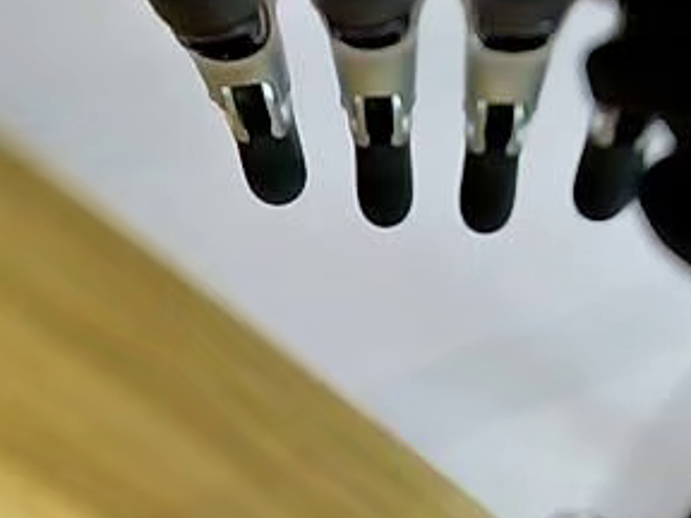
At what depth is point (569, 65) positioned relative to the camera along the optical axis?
34.0 centimetres

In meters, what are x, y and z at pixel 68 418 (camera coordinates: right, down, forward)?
(-0.079, 0.048, 0.235)

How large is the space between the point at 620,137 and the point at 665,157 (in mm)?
62

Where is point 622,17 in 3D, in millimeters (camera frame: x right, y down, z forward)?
(22, -19, 59)

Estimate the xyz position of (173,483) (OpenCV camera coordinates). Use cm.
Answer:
(-5.2, 7.0, 24.0)

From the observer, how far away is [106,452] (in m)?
0.24

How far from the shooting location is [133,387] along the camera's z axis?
240 mm

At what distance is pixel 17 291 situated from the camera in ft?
0.77

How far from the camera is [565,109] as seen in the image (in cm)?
33.9

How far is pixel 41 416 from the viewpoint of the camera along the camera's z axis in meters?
0.23

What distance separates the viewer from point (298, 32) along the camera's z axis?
0.31 m

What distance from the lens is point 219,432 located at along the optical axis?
24.4 cm

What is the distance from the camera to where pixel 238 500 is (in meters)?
0.24
